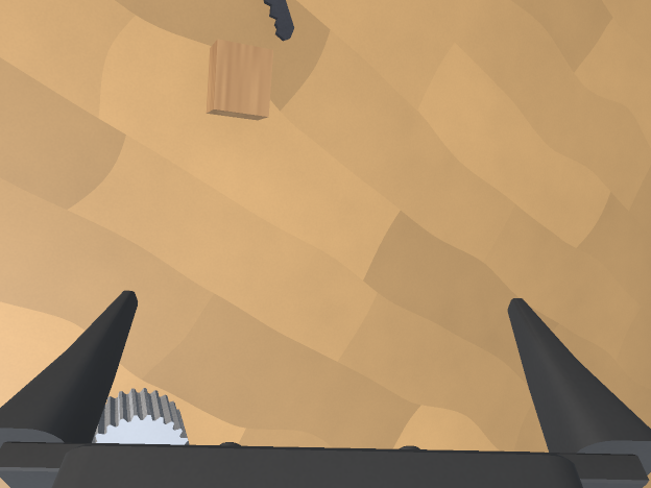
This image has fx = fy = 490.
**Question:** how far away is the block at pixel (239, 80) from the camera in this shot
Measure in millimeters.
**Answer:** 170 mm

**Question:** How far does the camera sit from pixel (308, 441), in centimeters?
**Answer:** 21.9 cm

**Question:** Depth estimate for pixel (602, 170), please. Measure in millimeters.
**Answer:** 268 mm

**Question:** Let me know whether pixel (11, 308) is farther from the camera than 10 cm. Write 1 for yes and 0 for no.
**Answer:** 1

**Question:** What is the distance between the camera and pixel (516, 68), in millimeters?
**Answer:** 235 mm

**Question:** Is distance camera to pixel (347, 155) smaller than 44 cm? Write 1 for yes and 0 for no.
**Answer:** 1

